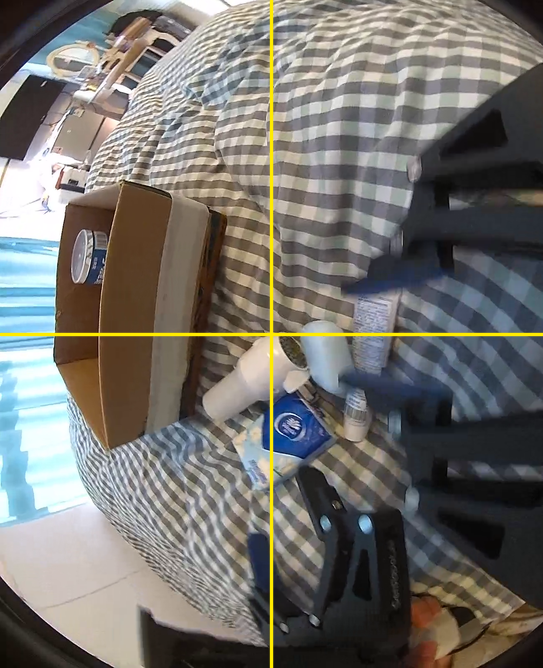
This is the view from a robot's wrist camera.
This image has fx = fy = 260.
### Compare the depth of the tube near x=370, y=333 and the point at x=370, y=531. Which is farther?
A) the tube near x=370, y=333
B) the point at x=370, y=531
A

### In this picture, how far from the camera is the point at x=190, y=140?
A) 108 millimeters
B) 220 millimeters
B

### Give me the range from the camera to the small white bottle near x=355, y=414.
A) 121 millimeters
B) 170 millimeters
B

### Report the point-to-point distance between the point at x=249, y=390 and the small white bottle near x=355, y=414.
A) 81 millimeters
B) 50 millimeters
A

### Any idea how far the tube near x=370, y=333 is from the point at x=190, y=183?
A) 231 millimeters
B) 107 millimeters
A

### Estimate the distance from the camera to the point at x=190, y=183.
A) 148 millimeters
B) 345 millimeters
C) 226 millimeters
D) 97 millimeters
C

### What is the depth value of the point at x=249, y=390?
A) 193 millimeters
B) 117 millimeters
A

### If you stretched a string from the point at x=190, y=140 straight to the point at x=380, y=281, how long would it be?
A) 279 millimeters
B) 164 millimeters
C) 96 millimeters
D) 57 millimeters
A

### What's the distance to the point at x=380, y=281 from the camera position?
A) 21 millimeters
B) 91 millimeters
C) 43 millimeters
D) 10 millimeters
B

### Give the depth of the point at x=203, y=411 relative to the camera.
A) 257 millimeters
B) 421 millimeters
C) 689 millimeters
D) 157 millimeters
A

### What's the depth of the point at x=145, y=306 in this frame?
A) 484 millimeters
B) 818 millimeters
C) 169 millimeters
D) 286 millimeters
C

